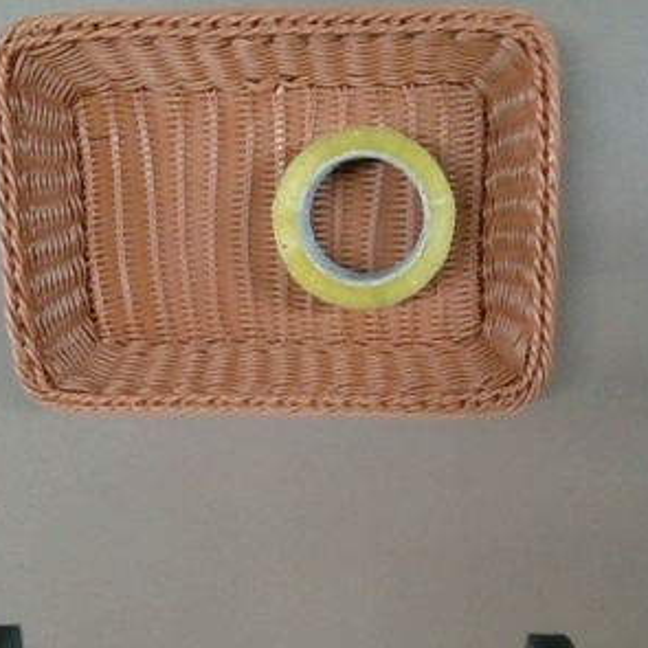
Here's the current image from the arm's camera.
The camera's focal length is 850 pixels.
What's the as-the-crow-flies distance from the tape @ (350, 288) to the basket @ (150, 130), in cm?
17.6 cm
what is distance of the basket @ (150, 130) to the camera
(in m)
0.571 m
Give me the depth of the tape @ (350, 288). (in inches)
21.1 in
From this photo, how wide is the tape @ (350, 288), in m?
0.111 m
